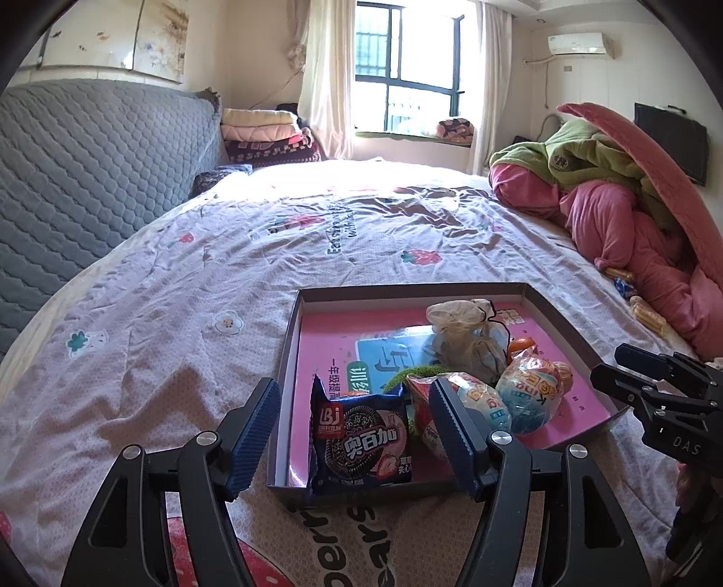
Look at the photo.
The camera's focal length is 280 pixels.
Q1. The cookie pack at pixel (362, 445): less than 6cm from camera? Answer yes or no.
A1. No.

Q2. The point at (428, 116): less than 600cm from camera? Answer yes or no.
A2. Yes.

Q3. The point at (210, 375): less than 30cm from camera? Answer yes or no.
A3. Yes.

